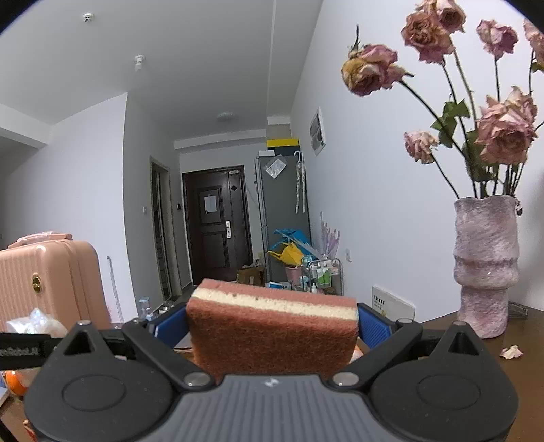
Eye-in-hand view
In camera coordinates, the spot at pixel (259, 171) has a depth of 112.6 in.
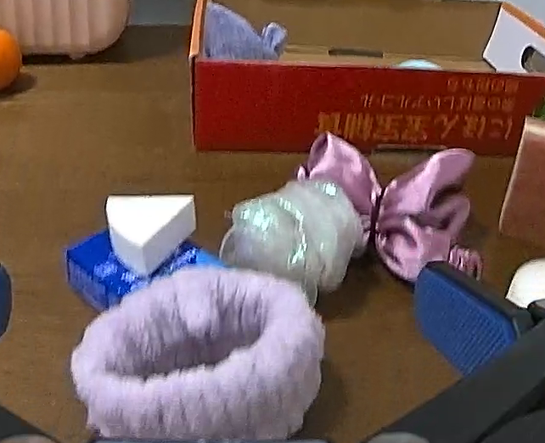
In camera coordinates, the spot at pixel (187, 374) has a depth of 8.5 in.
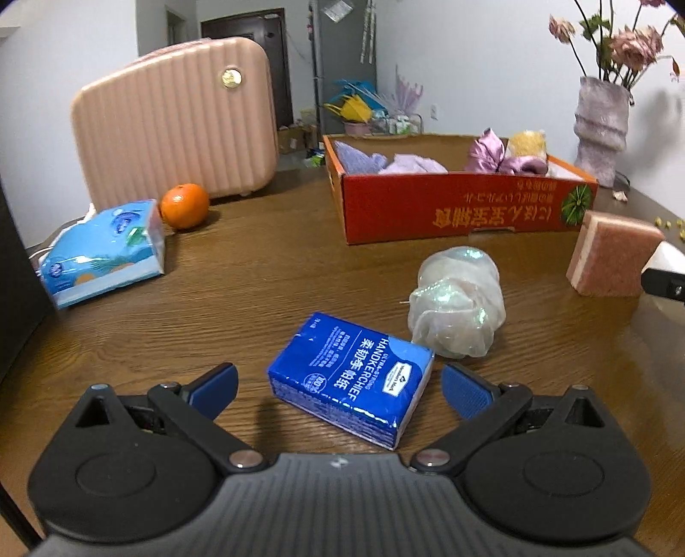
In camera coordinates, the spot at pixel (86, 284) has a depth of 9.7 in.
